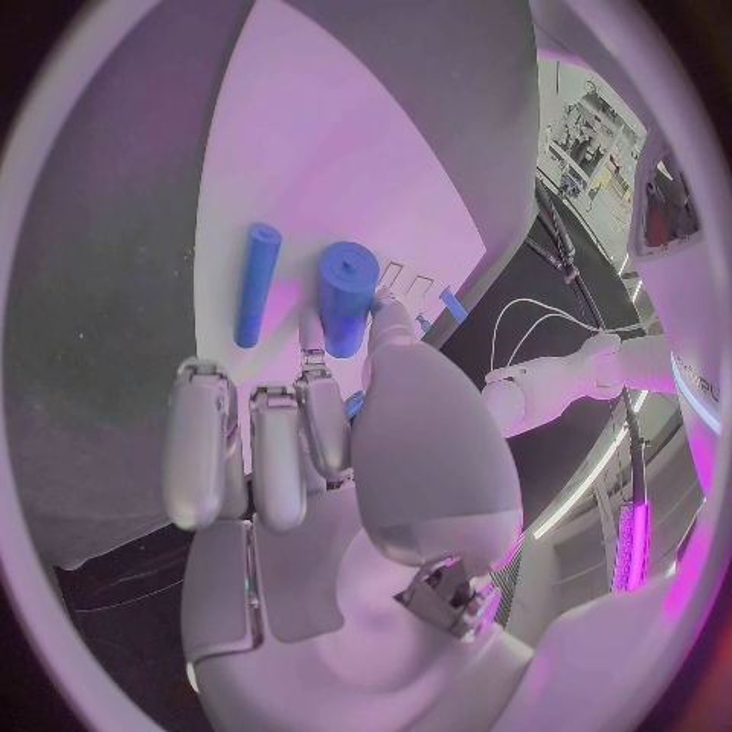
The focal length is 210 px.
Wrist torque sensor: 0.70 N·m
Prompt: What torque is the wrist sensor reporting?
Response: 0.70 N·m

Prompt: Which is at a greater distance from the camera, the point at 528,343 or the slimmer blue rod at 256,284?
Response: The point at 528,343.

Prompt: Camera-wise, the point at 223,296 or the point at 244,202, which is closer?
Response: The point at 244,202.

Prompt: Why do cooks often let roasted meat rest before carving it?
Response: Resting helps the meat hold on to its juices so that fewer run out when it is cut.

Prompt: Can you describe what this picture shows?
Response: A pale robot hand reaches toward blue cylindrical objects on a white surface, with another robot arm and some workshop equipment visible to the right, all tinted by purple light.

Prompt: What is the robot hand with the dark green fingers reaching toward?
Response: The robot hand's fingers are pale grey rather than dark green, and they are reaching toward a blue cylinder.

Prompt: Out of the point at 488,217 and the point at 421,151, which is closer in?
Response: The point at 421,151.

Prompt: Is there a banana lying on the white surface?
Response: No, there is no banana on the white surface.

